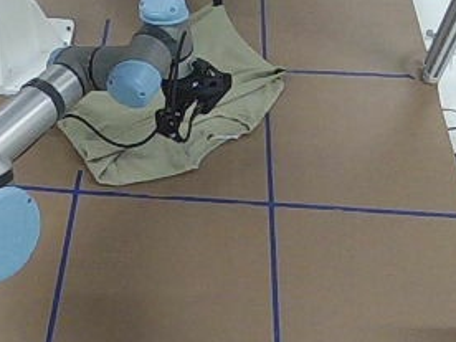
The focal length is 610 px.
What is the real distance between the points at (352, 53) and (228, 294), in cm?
75.1
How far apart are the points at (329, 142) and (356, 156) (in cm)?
6.3
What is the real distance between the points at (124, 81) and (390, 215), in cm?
63.0
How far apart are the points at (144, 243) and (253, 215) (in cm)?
22.8
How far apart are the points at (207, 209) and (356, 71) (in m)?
0.549
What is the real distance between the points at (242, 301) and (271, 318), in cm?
6.1
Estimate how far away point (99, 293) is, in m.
1.118
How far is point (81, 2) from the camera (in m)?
1.618
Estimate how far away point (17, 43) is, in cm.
138.1
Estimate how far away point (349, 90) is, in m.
1.429
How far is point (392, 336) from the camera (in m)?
1.073
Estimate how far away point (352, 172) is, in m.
1.287
